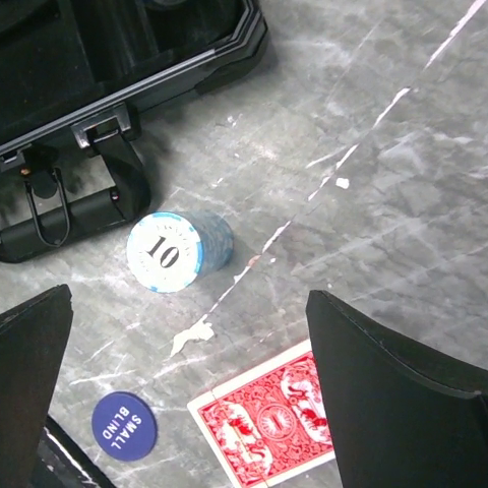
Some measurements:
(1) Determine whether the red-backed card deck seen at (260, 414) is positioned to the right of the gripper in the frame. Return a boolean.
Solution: true
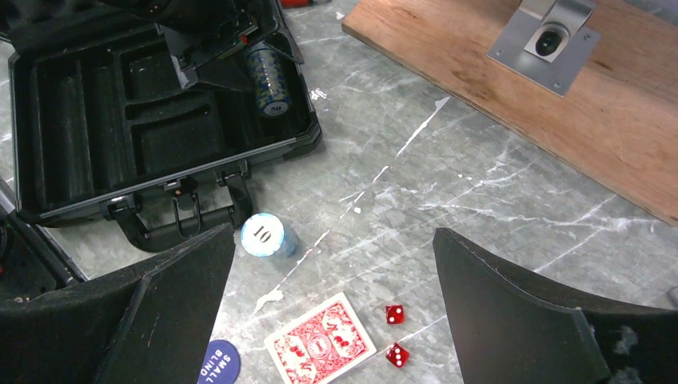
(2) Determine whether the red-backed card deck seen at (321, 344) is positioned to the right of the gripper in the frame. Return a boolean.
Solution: false
